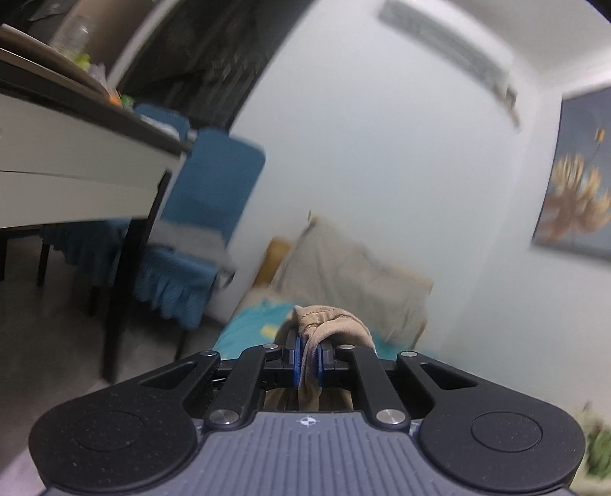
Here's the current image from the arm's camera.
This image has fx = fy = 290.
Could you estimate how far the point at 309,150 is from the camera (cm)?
Estimated at 133.1 cm.

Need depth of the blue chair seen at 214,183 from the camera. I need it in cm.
Approximately 127.7 cm.

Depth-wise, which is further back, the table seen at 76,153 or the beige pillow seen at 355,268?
The beige pillow is farther.

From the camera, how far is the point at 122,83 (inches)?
Roughly 48.8 in from the viewpoint.

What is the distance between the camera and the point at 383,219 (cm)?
Close to 138.6 cm.

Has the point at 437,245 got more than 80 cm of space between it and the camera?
Yes.

